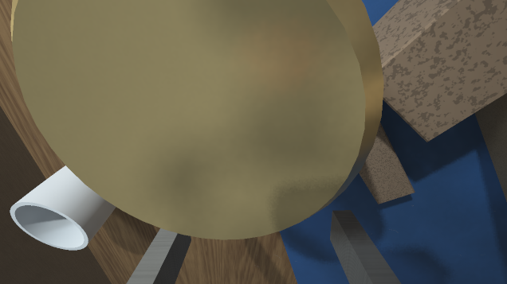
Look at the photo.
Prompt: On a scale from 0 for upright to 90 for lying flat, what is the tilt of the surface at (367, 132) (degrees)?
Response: 45

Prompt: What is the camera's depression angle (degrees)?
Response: 56

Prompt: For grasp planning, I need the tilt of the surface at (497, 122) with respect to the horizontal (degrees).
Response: 90

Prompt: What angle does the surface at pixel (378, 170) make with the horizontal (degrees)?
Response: 0

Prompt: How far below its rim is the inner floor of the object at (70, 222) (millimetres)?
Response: 51

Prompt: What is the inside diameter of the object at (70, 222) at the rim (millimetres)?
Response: 52

